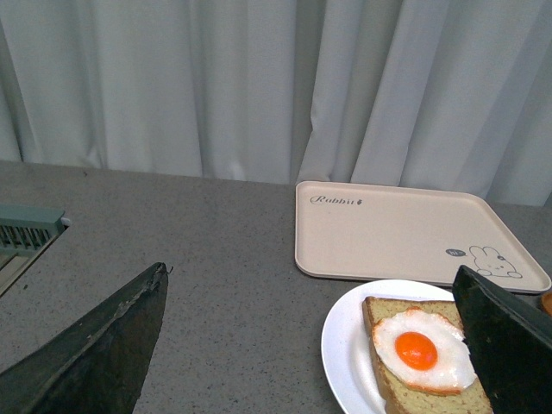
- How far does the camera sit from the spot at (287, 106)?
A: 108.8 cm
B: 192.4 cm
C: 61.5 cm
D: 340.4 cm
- C
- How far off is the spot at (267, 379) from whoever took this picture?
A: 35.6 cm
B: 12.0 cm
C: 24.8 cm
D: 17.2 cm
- A
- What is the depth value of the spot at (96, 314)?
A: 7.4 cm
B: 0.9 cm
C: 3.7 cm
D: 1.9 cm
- A
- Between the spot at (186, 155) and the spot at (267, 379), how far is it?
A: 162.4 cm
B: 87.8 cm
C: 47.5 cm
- C
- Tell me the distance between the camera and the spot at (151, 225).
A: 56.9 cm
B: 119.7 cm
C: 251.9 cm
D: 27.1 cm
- A
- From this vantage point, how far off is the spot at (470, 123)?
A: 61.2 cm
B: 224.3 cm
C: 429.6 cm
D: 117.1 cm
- A
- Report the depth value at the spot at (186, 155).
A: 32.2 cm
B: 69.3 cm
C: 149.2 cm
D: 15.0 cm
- B
